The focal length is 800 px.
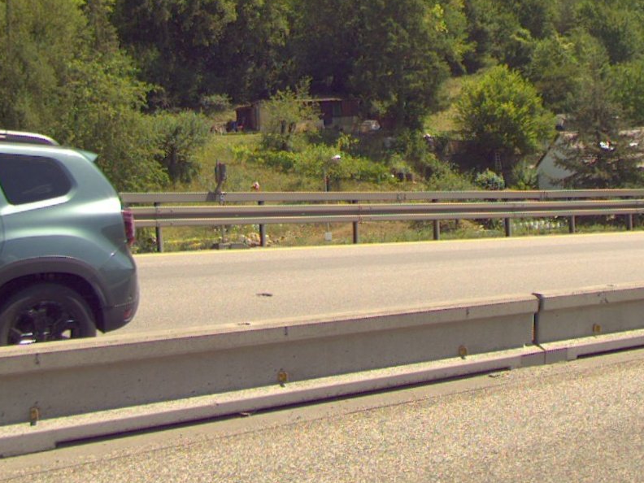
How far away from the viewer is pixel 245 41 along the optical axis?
76.6 meters

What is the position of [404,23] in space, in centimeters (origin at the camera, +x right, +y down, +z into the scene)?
(735, -1863, 7060)

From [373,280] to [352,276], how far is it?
0.39 meters

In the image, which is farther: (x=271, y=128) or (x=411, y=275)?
(x=271, y=128)

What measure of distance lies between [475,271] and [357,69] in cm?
6574

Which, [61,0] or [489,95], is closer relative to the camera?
[61,0]

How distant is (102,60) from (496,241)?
1421 inches

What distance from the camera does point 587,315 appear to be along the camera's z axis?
667cm

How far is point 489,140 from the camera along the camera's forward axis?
73122mm

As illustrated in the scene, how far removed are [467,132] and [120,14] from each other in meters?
34.8

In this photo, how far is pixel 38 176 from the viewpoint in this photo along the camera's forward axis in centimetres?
521

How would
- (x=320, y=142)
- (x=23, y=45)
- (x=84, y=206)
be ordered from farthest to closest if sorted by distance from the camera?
(x=320, y=142) → (x=23, y=45) → (x=84, y=206)

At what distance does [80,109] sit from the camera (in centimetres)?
4534

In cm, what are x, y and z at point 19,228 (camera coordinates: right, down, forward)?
(-192, -7, 497)

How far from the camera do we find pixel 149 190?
552 cm

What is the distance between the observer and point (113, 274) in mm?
5333

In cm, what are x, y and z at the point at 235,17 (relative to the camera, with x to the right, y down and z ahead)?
(-857, -2124, 7714)

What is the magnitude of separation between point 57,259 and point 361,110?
75.7 metres

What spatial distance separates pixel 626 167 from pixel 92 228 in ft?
170

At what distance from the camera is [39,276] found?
16.6 feet

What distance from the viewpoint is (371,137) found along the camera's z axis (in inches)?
2829

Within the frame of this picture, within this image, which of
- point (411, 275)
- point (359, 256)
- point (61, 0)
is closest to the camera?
point (411, 275)

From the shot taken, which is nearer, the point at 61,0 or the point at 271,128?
the point at 61,0
